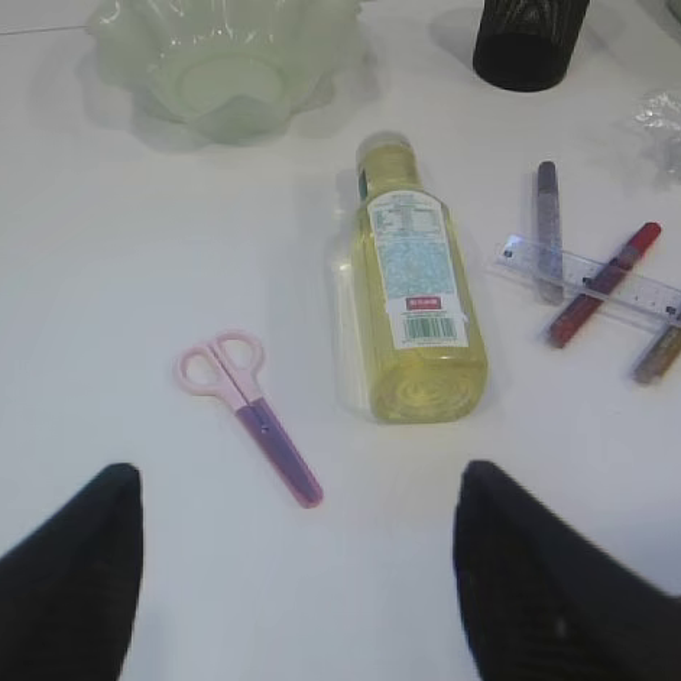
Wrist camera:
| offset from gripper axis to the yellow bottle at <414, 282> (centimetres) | right 6.5 and down 4.5 |
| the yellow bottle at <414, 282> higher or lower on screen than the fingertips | higher |
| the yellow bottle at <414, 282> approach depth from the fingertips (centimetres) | 26.7 |
